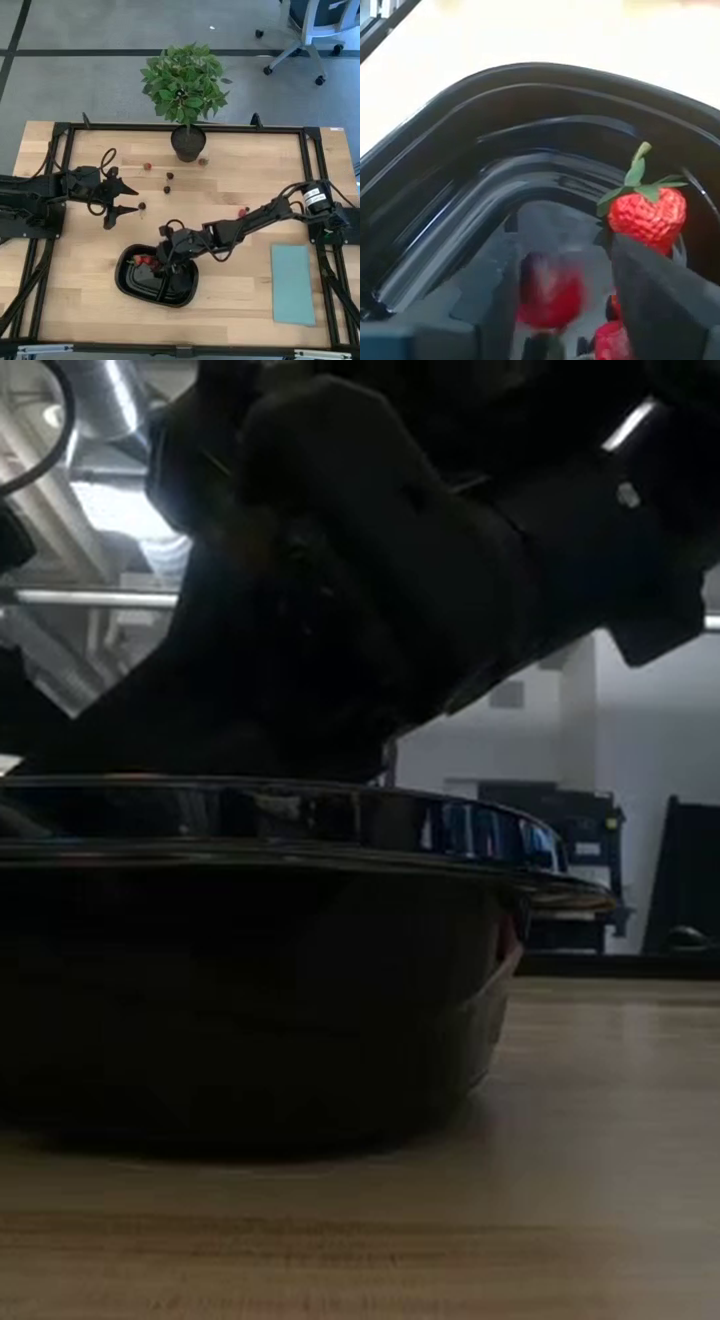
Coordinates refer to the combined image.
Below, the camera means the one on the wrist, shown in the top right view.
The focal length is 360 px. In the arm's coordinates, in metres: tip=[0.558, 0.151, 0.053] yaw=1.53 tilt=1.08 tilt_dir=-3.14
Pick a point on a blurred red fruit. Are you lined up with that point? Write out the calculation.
Blurred red fruit: at (548, 292)
Where the gripper would land, going straight down: (568, 330)
Offset right in the image ≈ -0.007 m
Offset up in the image ≈ 0.017 m
Image right, in the arm's axes = (cos(yaw), sin(yaw)) = (cos(1.53), sin(1.53)) = (0.041, 0.999)
Image up, in the arm's axes = (-sin(yaw), cos(yaw)) = (-0.999, 0.041)
Move = offset right * image right + offset up * image up = -0.007 * (0.041, 0.999) + 0.017 * (-0.999, 0.041) = (-0.017, -0.006) m
New position = tip + move = (0.558, 0.151) + (-0.017, -0.006) = (0.541, 0.145) m
Length of the move = sqrt((-0.017)^2 + (-0.006)^2) = 0.018 m
Lined up (within 0.02 m)? 0.018 < 0.02, so yes
